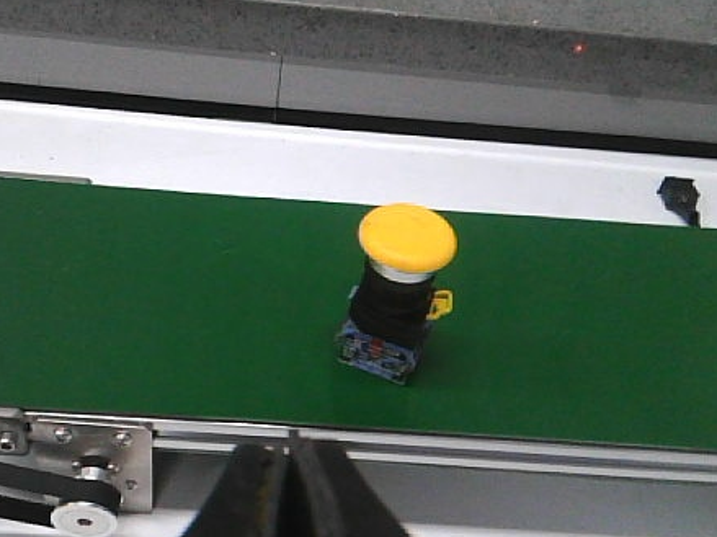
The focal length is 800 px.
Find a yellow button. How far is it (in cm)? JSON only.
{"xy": [405, 239], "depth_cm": 31.0}
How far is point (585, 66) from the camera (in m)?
0.563
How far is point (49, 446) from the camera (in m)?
0.334
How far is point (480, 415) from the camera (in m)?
0.341
